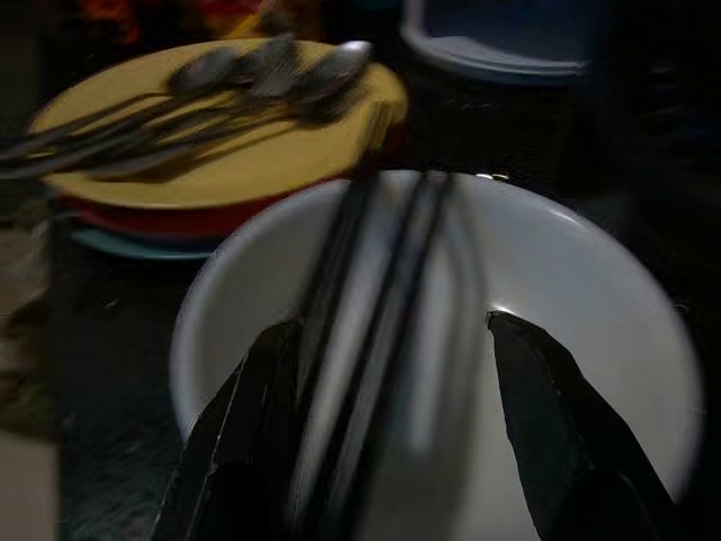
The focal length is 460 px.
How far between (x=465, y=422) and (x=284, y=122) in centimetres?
20.5

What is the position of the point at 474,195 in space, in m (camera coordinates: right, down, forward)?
(0.048, -0.029, 0.190)

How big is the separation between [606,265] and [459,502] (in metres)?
0.093

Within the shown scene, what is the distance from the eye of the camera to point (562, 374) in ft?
0.261

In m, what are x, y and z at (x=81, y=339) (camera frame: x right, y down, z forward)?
(-0.123, 0.034, 0.202)

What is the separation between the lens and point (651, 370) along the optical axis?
0.133m

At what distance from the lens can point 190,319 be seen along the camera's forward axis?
0.470 ft

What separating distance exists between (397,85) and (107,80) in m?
0.177

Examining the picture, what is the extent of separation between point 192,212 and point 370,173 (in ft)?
0.259

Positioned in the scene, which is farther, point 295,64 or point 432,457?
point 295,64

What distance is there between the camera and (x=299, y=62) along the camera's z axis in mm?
300

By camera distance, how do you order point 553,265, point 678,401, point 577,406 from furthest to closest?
point 553,265, point 678,401, point 577,406

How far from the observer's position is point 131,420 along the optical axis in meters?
0.172

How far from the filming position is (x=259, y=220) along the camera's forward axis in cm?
17.3

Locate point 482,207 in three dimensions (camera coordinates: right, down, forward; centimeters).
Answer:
(5.1, -2.3, 18.9)

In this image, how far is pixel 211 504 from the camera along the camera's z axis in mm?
60

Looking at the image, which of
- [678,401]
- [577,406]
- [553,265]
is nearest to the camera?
[577,406]

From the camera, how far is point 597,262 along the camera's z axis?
0.161m

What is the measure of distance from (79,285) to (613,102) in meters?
0.267

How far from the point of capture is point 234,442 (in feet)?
0.221

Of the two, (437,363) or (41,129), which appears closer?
(437,363)

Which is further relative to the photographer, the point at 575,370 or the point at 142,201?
the point at 142,201
